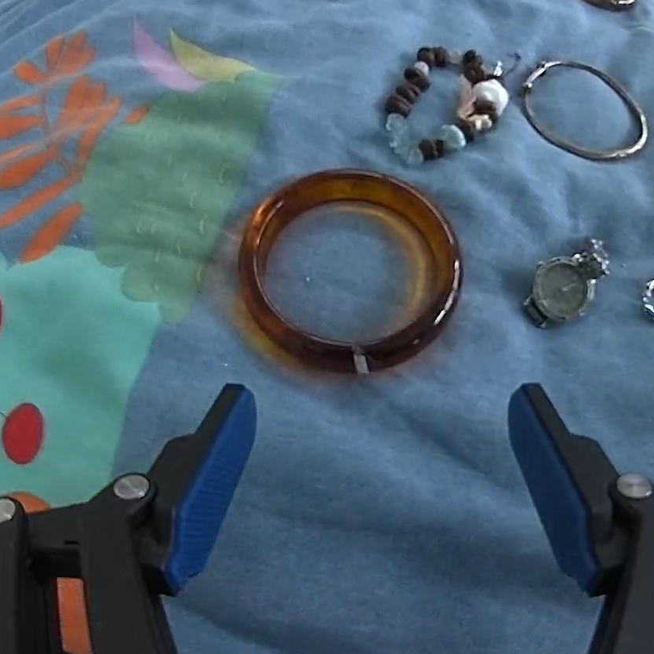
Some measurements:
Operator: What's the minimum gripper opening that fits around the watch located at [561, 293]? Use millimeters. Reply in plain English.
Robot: For the watch located at [561, 293], the width is 24 millimeters.
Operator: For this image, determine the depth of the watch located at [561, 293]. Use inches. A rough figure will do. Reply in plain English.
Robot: The watch located at [561, 293] is at a depth of 7 inches.
